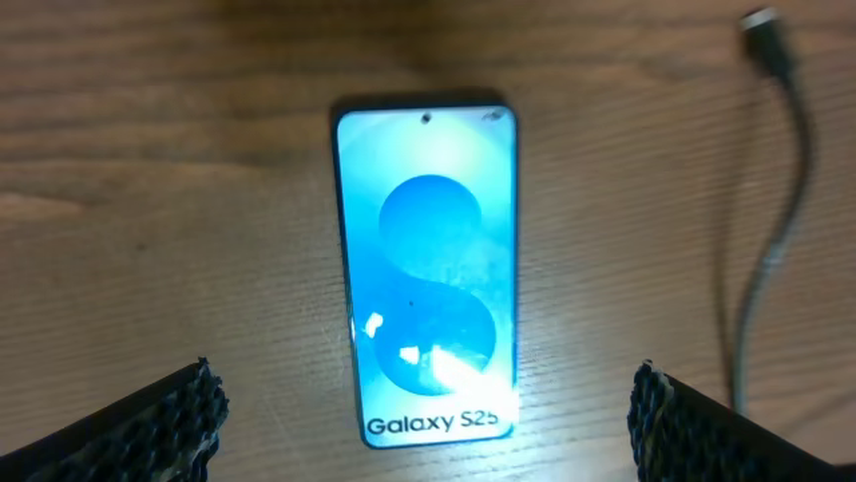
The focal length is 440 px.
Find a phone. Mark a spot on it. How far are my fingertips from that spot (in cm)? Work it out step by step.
Where the fingertips would meet: at (427, 395), depth ≈ 9.5 cm
Phone: at (423, 146), depth ≈ 17.8 cm
Forward = object depth - fingertip depth = 17.8 - 9.5 = 8.3 cm
Right of the fingertips ≈ -0.2 cm
Down from the fingertips ≈ -7.3 cm
Distance = √(forward² + right² + down²) = √(8.3² + (-0.2)² + (-7.3)²) = 11.1 cm
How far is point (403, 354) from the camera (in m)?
0.20
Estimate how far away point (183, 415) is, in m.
0.09
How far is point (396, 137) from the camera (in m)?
0.18
